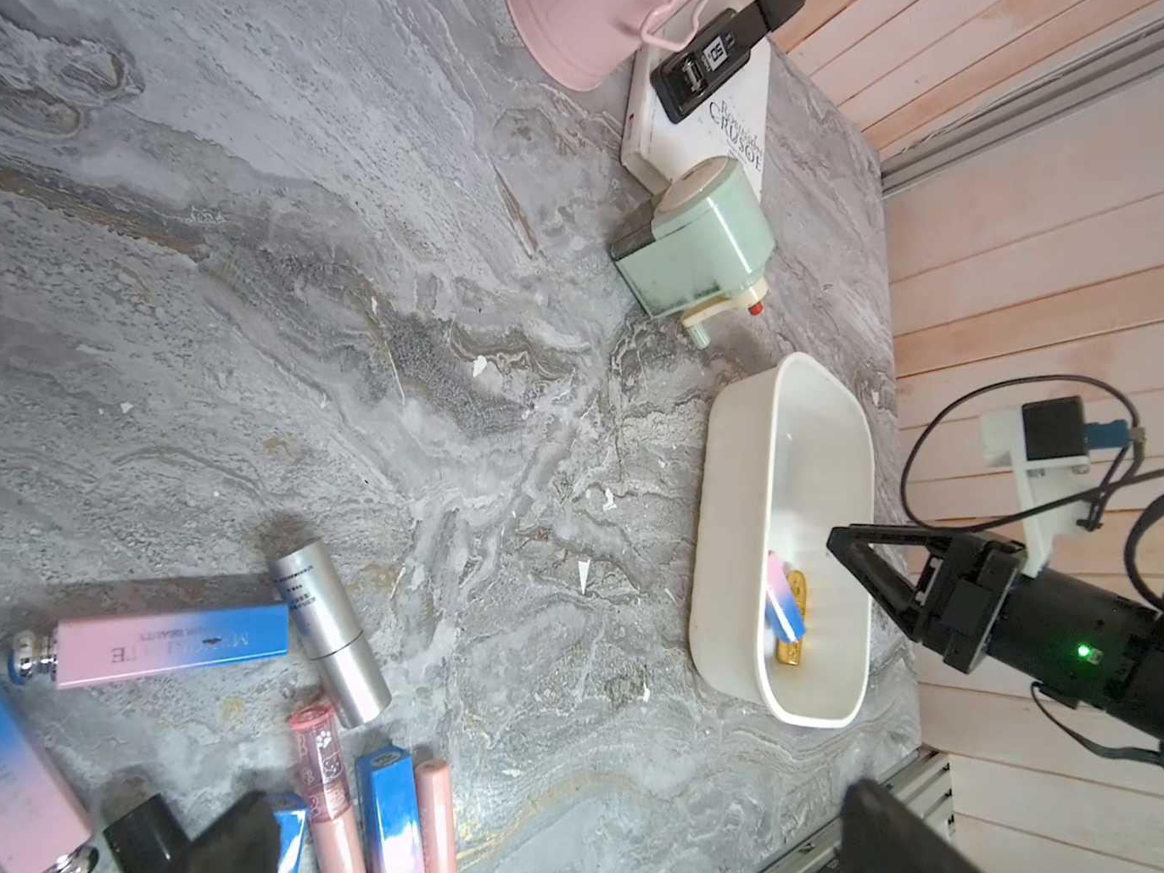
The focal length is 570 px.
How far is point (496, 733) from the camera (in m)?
0.298
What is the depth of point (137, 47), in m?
0.218
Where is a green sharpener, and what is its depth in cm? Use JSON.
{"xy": [691, 251], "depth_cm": 34.3}
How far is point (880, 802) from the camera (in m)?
0.084
